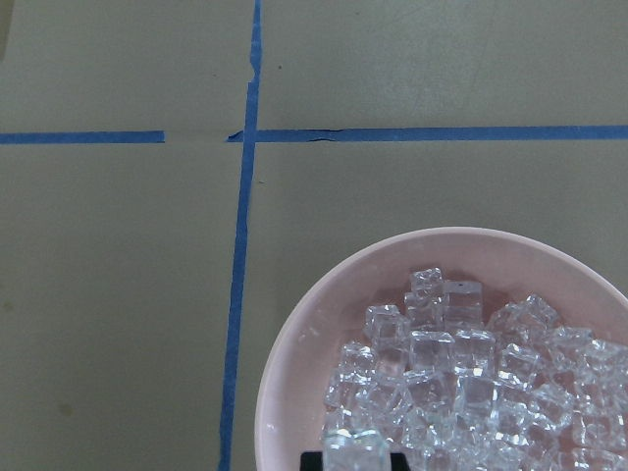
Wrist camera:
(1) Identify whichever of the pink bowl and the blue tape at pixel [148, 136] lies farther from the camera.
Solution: The blue tape.
